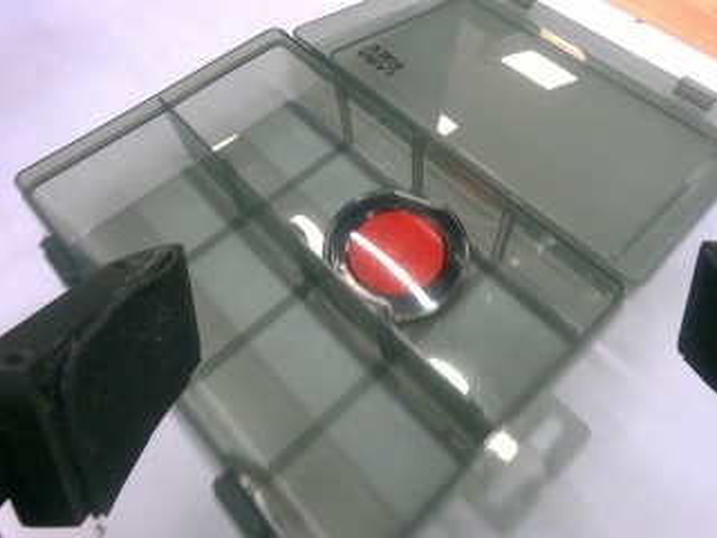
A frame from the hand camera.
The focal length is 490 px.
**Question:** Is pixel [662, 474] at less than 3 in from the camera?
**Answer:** No

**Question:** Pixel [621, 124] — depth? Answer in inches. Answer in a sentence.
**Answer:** Pixel [621, 124] is at a depth of 9.3 in.

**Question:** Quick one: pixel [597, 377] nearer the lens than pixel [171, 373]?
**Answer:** No

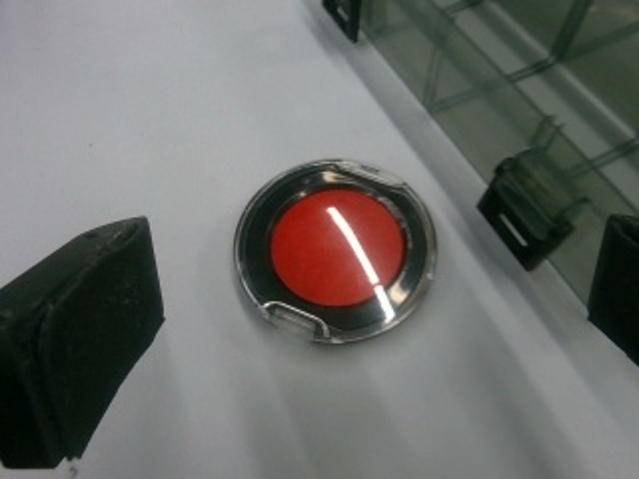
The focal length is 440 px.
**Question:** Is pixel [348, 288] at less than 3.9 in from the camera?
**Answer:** No

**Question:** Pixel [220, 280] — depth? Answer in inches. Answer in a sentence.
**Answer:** Pixel [220, 280] is at a depth of 5.4 in.

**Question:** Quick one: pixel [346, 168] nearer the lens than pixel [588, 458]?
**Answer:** No

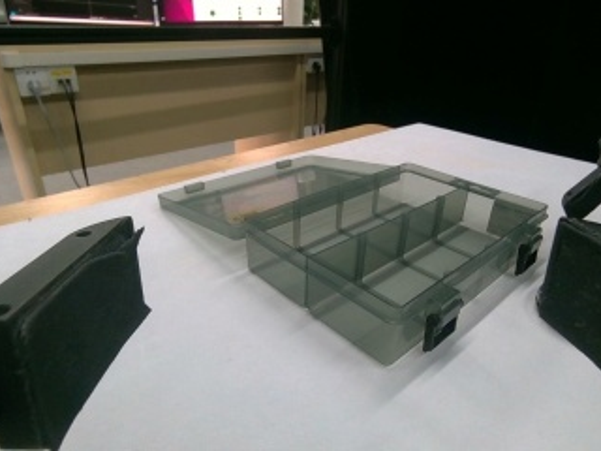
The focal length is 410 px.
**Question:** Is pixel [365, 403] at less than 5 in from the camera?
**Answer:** No

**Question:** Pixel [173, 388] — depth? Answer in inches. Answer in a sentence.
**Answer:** Pixel [173, 388] is at a depth of 8.1 in.

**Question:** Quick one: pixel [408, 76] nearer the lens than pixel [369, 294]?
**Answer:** No

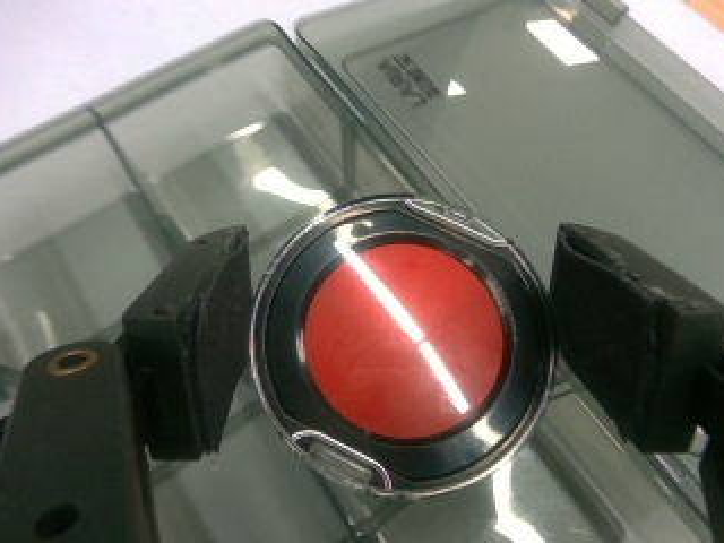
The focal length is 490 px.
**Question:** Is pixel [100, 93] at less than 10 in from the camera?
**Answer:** Yes

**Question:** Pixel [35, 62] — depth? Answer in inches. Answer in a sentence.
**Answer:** Pixel [35, 62] is at a depth of 8.3 in.

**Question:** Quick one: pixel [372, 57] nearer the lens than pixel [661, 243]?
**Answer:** No

